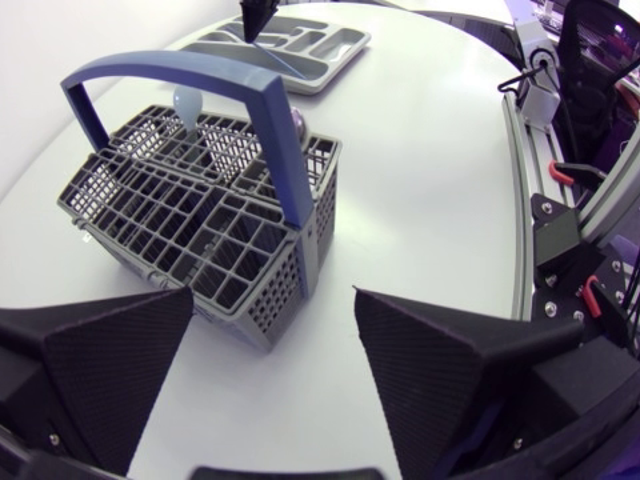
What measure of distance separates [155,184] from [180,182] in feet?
0.094

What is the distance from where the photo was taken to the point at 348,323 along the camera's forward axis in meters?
0.265

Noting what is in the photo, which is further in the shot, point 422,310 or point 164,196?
point 164,196

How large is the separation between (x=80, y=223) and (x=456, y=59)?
2.407 ft

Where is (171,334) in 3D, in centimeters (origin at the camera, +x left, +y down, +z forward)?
(4.6, 3.1, 8.4)

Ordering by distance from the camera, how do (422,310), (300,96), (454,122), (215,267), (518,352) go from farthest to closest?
(300,96) > (454,122) > (215,267) > (422,310) > (518,352)

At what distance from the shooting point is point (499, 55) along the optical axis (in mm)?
584

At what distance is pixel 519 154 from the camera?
0.342m

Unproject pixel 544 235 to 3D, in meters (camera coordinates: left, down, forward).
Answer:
(-0.224, 0.000, 0.239)

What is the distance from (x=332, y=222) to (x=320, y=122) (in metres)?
0.205

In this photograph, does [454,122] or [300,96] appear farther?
[300,96]

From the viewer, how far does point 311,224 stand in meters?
0.192

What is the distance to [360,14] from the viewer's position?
719mm

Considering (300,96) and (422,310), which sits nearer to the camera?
(422,310)

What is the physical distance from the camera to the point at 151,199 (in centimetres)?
19.9

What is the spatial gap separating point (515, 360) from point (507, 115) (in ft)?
1.721

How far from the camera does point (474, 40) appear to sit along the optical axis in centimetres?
62.7

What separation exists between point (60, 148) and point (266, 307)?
601 mm

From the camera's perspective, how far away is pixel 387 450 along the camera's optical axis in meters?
0.204

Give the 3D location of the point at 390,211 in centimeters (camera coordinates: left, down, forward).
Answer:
(-7.8, -3.1, 32.9)

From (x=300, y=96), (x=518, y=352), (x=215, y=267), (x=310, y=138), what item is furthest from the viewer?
(x=300, y=96)

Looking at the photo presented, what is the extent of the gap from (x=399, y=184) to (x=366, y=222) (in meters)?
0.070

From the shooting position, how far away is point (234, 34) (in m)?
0.588
